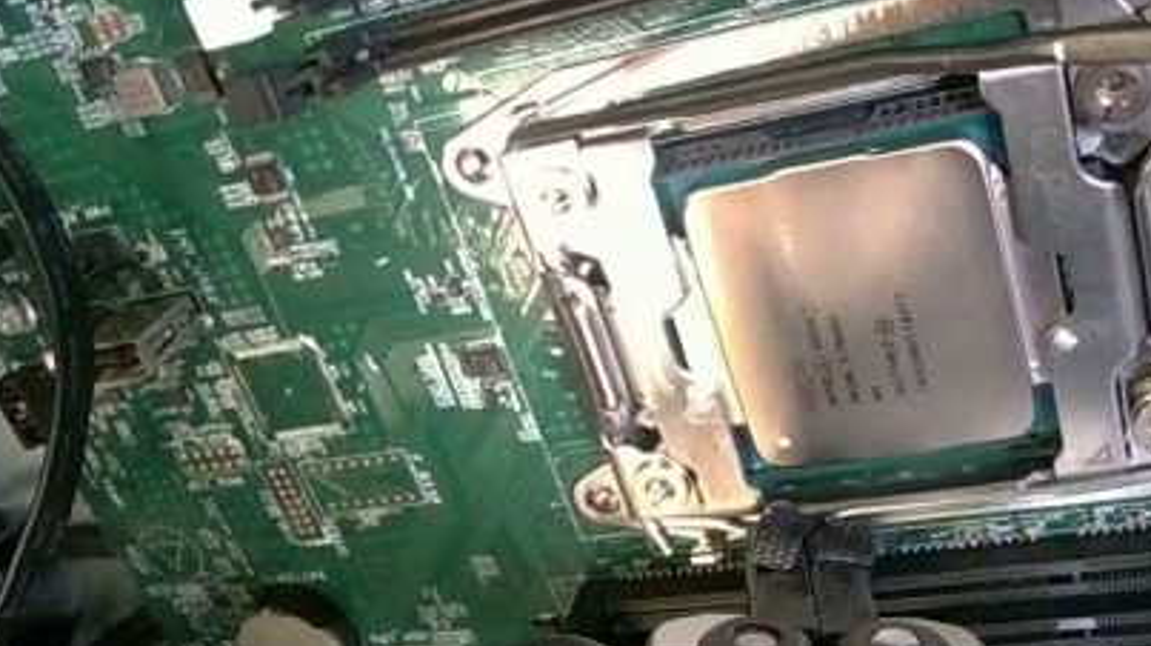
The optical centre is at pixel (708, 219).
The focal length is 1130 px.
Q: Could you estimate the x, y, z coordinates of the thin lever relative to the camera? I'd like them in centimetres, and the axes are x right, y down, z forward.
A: (2.7, -1.9, 13.0)
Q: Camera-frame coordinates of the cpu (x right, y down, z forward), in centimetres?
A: (1.9, 1.0, 14.0)
